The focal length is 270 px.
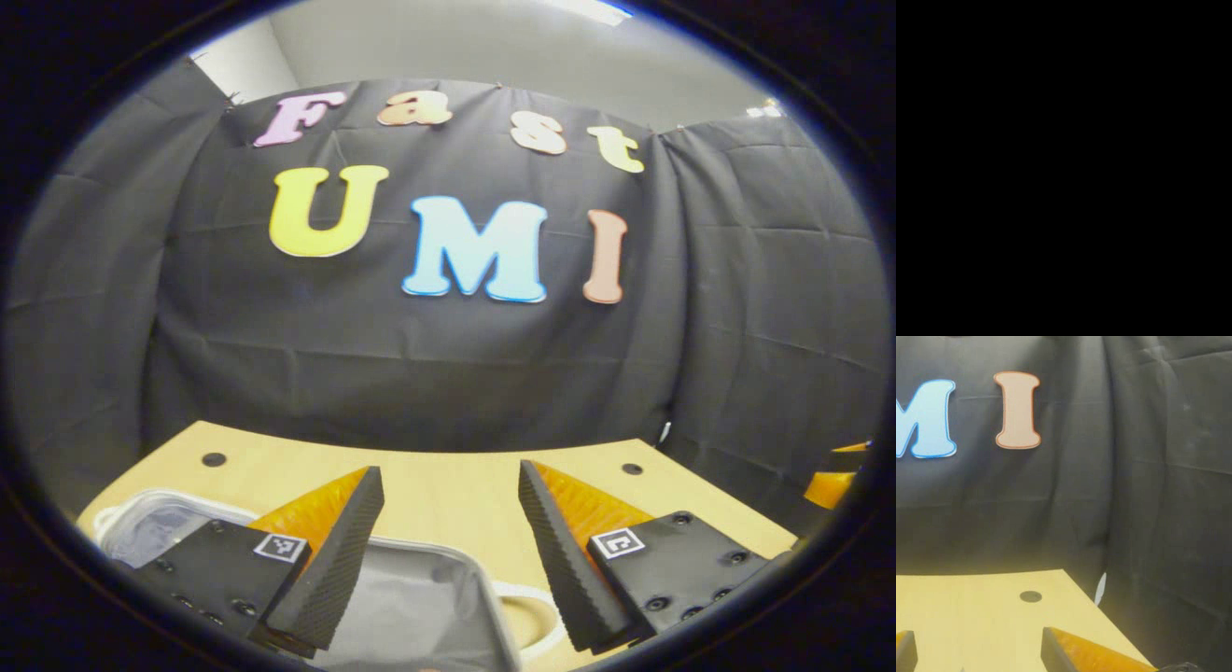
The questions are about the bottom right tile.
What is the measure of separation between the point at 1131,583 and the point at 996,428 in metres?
0.721

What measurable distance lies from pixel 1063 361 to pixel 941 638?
1.025 m

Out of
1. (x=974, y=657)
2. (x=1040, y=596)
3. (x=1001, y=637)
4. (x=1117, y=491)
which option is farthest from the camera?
(x=1117, y=491)

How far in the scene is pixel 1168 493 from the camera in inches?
28.51

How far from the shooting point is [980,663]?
338mm

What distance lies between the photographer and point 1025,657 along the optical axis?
1.222 feet

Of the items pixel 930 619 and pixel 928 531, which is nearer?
pixel 930 619

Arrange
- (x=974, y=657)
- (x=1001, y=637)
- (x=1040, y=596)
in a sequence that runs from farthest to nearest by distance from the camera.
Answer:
(x=1040, y=596) > (x=1001, y=637) > (x=974, y=657)

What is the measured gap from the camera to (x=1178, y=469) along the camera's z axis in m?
0.696

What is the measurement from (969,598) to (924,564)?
30.9 centimetres

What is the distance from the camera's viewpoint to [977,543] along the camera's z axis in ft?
2.594

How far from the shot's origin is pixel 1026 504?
32.92 inches

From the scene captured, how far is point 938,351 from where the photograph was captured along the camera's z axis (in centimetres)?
67.3

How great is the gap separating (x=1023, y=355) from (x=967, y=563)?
2.831 feet

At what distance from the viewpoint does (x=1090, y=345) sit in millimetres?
832

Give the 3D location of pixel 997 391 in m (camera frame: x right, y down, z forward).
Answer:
(-0.190, -0.428, 0.763)

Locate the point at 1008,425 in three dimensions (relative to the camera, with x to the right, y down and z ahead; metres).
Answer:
(-0.165, -0.290, 0.783)

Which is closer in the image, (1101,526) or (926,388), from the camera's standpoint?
(926,388)

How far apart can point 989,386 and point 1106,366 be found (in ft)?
1.512

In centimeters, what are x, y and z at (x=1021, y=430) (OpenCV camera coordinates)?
(-12.7, -27.0, 80.1)

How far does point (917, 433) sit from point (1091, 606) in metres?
0.749

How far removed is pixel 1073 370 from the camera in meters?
0.835

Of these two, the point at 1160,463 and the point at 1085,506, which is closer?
the point at 1160,463
